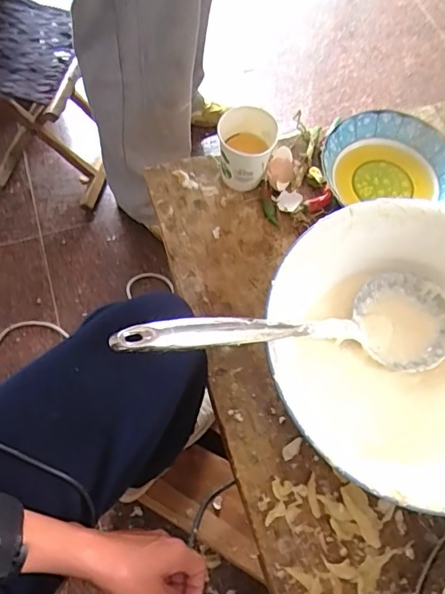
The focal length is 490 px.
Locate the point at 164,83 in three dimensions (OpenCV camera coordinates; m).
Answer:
(-0.098, -0.358, 0.829)

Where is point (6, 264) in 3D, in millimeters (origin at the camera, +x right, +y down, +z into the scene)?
(-475, -71, 1094)

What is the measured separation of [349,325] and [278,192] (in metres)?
0.22

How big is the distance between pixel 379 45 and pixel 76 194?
104.8 centimetres

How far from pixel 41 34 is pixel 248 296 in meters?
0.83

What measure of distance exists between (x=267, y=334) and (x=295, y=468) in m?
0.16

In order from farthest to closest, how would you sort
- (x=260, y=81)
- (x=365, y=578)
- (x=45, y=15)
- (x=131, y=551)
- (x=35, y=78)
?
1. (x=260, y=81)
2. (x=45, y=15)
3. (x=35, y=78)
4. (x=365, y=578)
5. (x=131, y=551)

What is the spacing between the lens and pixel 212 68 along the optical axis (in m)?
1.28

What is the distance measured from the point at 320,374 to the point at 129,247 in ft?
2.30

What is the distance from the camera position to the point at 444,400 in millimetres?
520

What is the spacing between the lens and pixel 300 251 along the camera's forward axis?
0.50 m

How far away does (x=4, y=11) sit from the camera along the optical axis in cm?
102.8

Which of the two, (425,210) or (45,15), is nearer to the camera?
(425,210)

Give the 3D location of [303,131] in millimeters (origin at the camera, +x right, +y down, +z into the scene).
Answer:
(113, -233, 692)

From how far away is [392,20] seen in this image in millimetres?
1584

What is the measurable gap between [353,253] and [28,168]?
0.96 meters

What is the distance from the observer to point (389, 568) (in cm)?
46.1

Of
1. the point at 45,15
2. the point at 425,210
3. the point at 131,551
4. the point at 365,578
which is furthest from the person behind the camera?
the point at 45,15

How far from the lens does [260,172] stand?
0.61 metres

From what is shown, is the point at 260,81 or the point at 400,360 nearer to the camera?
the point at 400,360

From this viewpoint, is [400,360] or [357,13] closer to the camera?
[400,360]

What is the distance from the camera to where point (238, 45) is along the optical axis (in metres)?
1.32

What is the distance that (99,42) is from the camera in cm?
76.2
